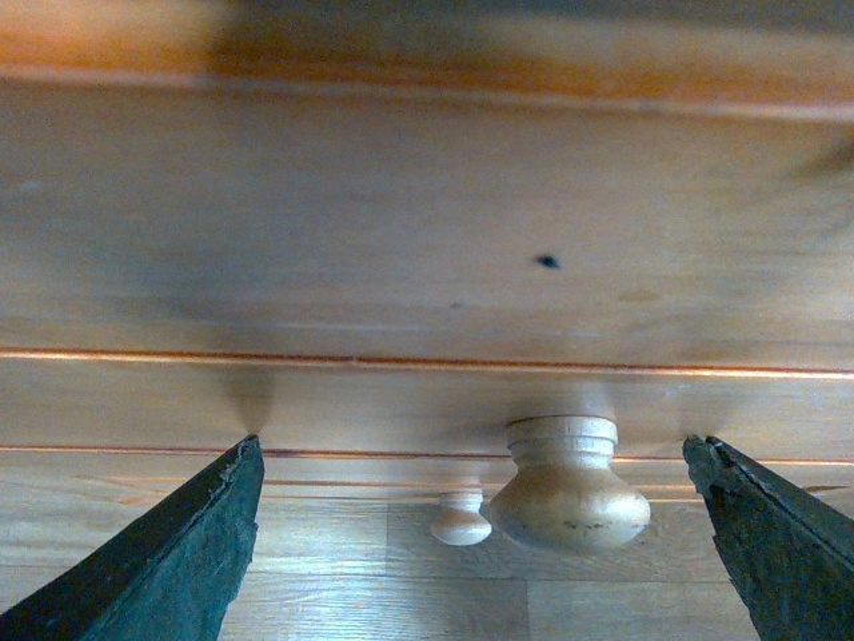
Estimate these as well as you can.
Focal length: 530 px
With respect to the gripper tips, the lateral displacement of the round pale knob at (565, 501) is 13 mm right.
